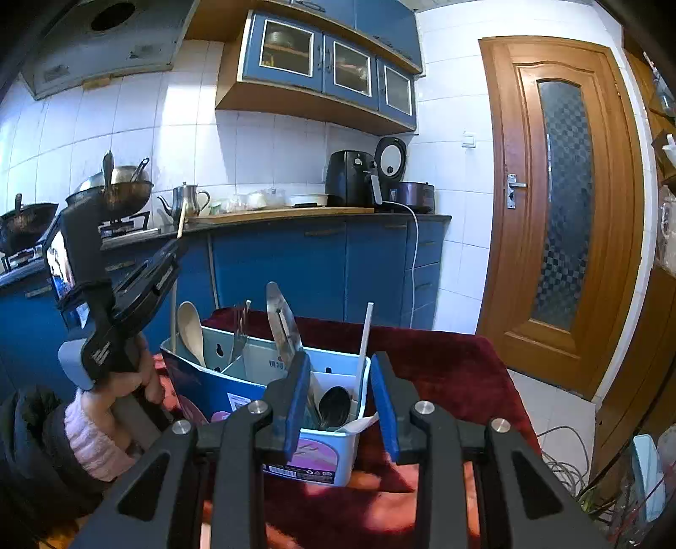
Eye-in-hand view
For this image, determine the depth of the dark ladle at 335,406. Roughly is fine. 21 cm
Need the farther of the dark red cloth at 440,363 and the box at 321,452 from the camera. the dark red cloth
Which is farther out, the metal spatula at 284,325 or pixel 266,228? pixel 266,228
Can you tell how far the fork at 240,330 is from the camera? Roughly is fine. 22 cm
How far is the white stick at 364,342 from where the picture was taken? Roughly is fine. 21 cm
The wooden spoon at 191,334 — depth? Roughly is fine. 24 cm
